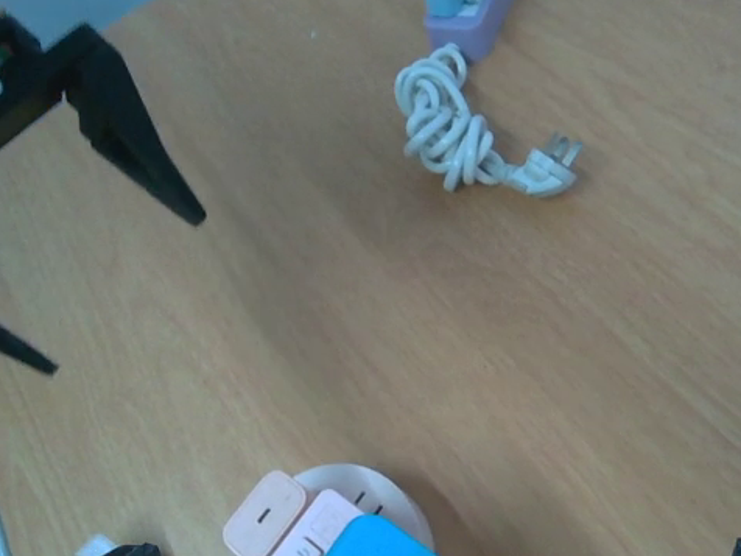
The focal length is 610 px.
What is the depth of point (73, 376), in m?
0.438
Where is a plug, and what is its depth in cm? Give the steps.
Pixel: (547, 175)
Endpoints: (525, 194), (577, 142)
Size in the image = sqrt((577 - 525)^2 + (194 - 142)^2) = 74 px
Actual size: about 4.6 cm
Depth = focal length * actual size / size in the image = 610 * 4.6 / 74 = 37.9 cm
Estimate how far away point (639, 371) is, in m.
0.355
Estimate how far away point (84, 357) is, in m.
0.444
